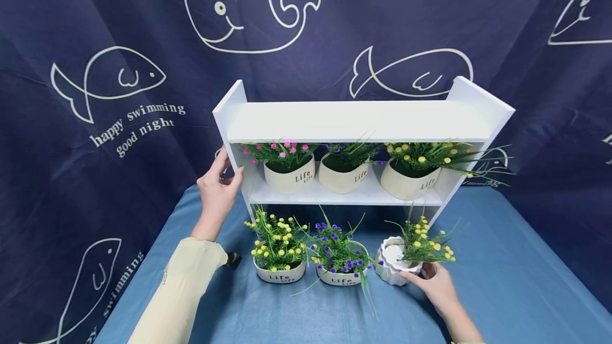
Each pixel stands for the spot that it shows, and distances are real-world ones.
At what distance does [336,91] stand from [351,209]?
13.45 inches

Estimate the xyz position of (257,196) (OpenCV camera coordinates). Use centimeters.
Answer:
(-9.2, 5.8, 48.2)

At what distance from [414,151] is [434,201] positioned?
0.447ft

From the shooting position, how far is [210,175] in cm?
36.7

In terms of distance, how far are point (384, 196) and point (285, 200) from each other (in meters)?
0.207

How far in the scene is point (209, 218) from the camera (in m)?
0.369

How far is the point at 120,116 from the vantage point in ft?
1.656

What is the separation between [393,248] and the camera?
1.688 ft

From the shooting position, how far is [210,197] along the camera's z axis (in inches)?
14.43

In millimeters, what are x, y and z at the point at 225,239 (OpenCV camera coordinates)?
(-202, 203, 602)

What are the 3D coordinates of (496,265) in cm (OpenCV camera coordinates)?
(44.7, 23.6, 51.2)

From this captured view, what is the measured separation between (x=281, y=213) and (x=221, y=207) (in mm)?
287

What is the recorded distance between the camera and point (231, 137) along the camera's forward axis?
0.357 metres

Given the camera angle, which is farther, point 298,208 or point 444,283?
point 298,208

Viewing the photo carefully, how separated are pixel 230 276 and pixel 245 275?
0.035 metres

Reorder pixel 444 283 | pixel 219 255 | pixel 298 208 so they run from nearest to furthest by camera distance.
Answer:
pixel 219 255, pixel 444 283, pixel 298 208

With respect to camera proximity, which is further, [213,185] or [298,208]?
[298,208]

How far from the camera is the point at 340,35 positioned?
16.19 inches

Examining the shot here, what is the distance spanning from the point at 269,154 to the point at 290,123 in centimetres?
7.1

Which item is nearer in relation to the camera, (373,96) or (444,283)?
(444,283)

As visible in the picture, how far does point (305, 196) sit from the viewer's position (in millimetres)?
472

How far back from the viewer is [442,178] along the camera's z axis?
45.8 centimetres

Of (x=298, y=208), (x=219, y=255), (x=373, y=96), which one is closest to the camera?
(x=219, y=255)
